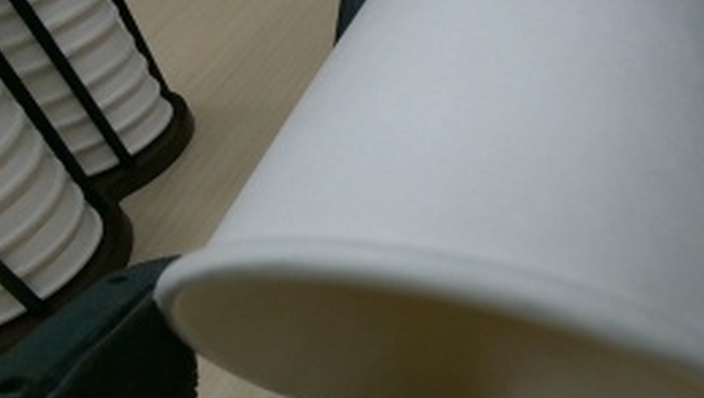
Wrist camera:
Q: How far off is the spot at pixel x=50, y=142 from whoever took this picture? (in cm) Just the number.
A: 27.6
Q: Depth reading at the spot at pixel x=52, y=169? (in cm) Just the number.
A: 26.5
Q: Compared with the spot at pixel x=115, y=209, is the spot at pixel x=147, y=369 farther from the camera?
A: No.
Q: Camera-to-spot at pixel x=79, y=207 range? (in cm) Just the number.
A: 27.6
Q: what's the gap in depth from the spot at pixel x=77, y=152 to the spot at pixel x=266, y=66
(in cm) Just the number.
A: 9.3
